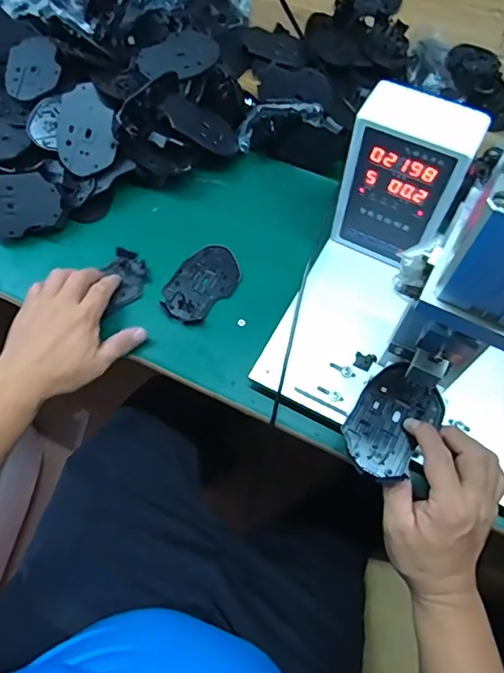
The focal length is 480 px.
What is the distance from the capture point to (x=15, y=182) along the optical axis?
0.596 m

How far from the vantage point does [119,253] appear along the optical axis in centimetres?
60.5

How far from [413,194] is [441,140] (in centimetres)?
5.9

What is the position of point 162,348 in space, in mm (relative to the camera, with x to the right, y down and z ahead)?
(-105, 14, 564)

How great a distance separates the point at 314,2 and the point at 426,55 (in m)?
0.225

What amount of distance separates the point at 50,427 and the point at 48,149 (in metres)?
0.844

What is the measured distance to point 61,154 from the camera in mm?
619

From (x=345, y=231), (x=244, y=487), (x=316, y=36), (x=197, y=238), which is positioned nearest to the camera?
(x=345, y=231)

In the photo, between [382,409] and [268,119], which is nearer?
[382,409]

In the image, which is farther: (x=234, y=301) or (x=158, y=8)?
(x=158, y=8)

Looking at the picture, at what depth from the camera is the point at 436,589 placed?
406mm

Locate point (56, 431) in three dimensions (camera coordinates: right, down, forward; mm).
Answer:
(-518, 252, 1273)

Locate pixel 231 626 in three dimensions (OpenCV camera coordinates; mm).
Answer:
(-23, 337, 558)

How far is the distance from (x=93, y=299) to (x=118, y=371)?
80.2cm

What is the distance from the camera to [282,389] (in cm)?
50.5

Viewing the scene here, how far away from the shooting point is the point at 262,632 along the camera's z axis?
0.561 m

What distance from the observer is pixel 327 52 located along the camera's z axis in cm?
70.1

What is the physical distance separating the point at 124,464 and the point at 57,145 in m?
0.423

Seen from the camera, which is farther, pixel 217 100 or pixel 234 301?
pixel 217 100

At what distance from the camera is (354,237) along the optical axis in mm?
562

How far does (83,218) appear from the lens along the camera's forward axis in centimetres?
63.6

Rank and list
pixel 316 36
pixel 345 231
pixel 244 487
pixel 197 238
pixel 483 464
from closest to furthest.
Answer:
pixel 483 464 < pixel 345 231 < pixel 197 238 < pixel 316 36 < pixel 244 487

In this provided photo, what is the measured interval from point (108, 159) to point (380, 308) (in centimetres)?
39.8
